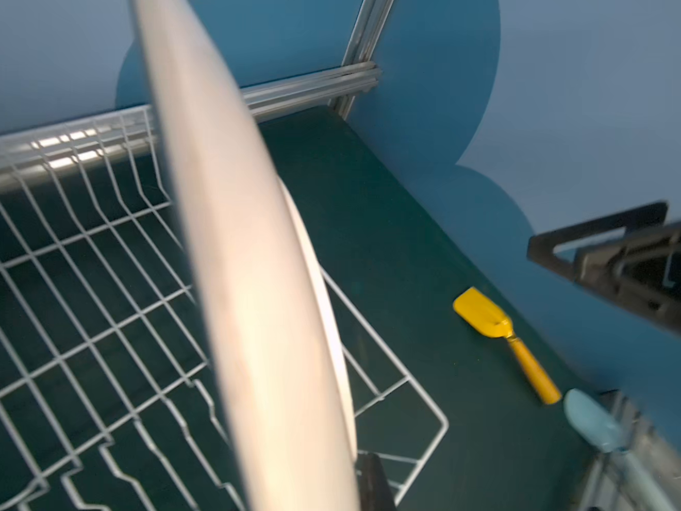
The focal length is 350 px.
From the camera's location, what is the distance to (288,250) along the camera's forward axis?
0.072 metres

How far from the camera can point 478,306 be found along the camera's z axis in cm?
55.6

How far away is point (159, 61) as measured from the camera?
0.212ft

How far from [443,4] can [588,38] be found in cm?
20.8

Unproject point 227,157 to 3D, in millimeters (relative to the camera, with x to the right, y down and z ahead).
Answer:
(-21, -17, 65)

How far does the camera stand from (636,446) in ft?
1.756

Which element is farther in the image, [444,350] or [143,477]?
[444,350]

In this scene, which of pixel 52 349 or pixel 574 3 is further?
pixel 574 3

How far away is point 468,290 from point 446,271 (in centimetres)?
4.7

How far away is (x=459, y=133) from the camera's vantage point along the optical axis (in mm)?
600

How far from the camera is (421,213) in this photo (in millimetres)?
637

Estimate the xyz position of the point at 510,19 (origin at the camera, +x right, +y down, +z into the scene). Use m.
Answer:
(0.238, -0.305, 0.496)

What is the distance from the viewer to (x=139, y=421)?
322mm

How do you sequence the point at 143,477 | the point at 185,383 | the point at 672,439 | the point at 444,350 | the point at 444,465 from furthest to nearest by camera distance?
the point at 672,439
the point at 444,350
the point at 444,465
the point at 185,383
the point at 143,477

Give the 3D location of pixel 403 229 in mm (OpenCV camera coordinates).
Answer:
(109, -38, 599)

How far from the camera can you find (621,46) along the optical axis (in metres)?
0.432

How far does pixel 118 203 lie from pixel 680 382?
32.72 inches

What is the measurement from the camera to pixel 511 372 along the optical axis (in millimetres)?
529

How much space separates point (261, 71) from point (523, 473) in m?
0.652

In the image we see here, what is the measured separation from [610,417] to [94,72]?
0.826 meters

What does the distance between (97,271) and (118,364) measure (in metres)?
0.101

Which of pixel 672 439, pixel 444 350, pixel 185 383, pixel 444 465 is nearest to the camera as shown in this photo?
pixel 185 383

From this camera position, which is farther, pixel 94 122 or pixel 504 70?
pixel 504 70
